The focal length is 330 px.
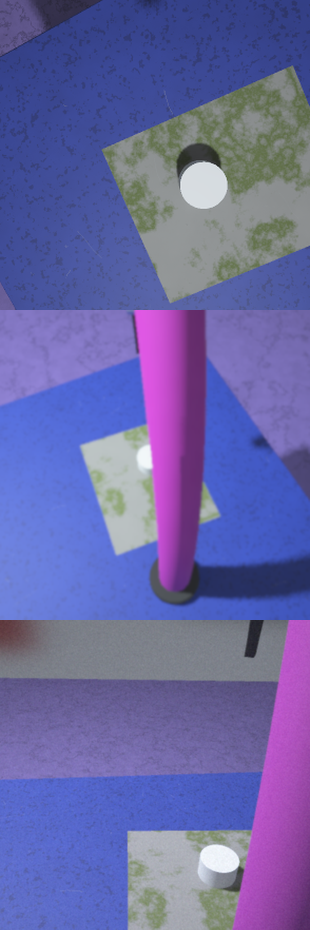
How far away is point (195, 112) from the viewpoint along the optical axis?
0.411m

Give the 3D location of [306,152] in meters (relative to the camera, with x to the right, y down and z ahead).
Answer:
(0.185, -0.003, 0.413)

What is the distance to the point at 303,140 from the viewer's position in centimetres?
41.2

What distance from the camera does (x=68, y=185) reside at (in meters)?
0.417

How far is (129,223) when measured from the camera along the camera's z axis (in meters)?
0.419

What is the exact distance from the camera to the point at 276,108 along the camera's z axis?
1.344 ft

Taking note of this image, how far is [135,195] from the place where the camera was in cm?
41.7

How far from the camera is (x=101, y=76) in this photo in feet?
1.342

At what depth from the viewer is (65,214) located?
16.50 inches

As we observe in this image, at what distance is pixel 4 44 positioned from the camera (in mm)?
1307
